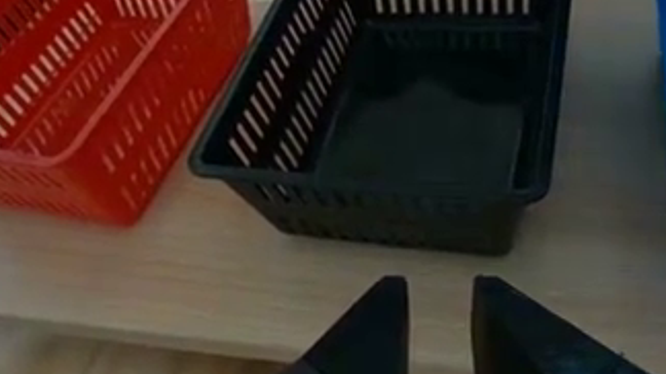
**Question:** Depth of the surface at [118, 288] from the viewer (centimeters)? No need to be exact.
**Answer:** Somewhere near 27 cm.

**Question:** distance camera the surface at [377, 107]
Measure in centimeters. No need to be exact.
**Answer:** Roughly 30 cm from the viewpoint.

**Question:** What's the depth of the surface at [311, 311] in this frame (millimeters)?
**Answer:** Somewhere near 241 mm.

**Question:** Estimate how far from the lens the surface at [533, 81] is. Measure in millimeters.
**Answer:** Estimated at 287 mm.

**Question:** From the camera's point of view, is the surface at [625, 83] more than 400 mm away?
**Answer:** nope

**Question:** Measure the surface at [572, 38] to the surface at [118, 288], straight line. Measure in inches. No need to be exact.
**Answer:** Looks like 9 in.

